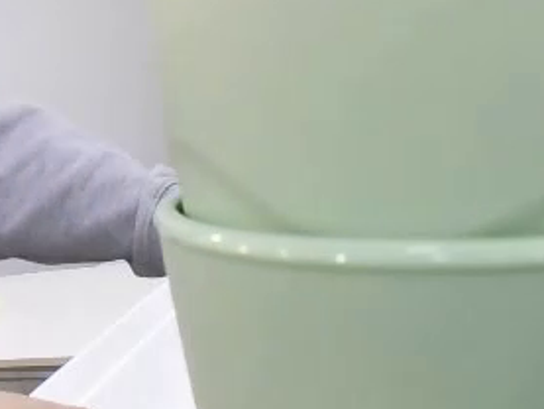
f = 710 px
The surface at (326, 144) sits sixty-five millimetres from the camera.
From where the picture was taken, the surface at (28, 71) is about two thousand two hundred eighteen millimetres away.
In camera coordinates, the surface at (256, 213) has a depth of seventy-one millimetres.
